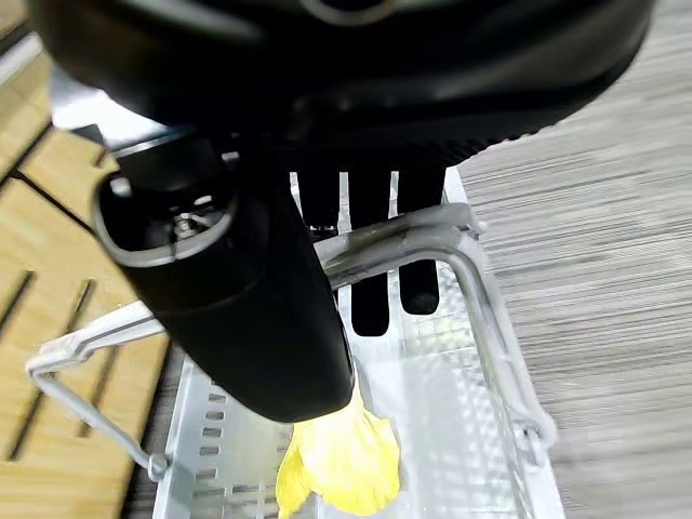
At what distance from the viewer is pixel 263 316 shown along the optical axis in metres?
0.064

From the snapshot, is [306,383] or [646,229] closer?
[306,383]

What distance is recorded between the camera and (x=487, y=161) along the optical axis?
84.9cm

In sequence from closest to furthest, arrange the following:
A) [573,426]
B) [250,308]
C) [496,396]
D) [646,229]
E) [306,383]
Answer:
[250,308], [306,383], [496,396], [573,426], [646,229]

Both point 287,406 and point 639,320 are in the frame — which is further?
point 639,320

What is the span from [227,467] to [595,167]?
919mm

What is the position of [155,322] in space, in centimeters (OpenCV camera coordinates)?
(-8.5, 2.4, 14.7)

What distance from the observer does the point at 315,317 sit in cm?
7.3

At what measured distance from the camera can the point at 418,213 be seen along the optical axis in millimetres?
102

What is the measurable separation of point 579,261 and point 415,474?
0.558m

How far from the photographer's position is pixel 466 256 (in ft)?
0.343

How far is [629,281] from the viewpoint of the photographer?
23.37 inches

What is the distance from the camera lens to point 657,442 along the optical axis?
460 mm

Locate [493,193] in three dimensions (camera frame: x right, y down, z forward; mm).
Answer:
(359, -185, 787)

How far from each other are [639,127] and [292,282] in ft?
3.511

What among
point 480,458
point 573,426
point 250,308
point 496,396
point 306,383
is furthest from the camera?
point 573,426

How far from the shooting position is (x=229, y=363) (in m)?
0.072

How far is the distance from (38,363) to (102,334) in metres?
0.048

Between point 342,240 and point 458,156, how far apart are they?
1.70 inches

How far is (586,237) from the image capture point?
26.10 inches

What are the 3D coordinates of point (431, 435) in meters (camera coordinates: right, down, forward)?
(0.083, 0.157, 0.310)

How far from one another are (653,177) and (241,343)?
0.953 metres

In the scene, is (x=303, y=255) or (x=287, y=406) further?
(x=287, y=406)
